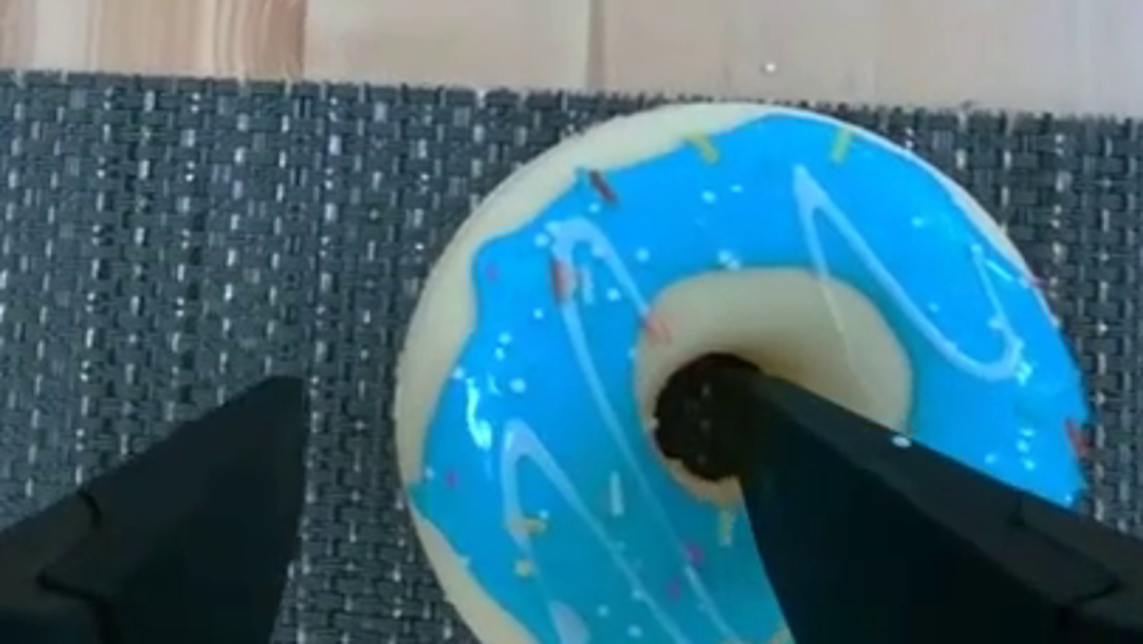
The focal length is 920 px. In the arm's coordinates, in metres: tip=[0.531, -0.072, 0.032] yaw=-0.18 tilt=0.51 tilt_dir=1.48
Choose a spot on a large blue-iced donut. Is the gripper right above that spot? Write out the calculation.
Large blue-iced donut: at (622, 509)
Spot straight below the gripper: (528, 424)
Offset right in the picture ≈ 0.011 m
Offset up in the picture ≈ -0.009 m
Picture right, in the arm's axes = (cos(yaw), sin(yaw)) = (cos(-0.18), sin(-0.18)) = (0.984, -0.179)
Picture up, in the arm's axes = (-sin(yaw), cos(yaw)) = (0.179, 0.984)
Move = offset right × picture right + offset up × picture up = 0.011 × (0.984, -0.179) + (-0.009) × (0.179, 0.984) = (0.009, -0.011) m
Goal = tip + move = (0.531, -0.072) + (0.009, -0.011) = (0.540, -0.083) m
Length of the move = √(0.009² + (-0.011)²) = 0.014 m
Lined up (within 0.02 m)? 0.014 < 0.02, so yes
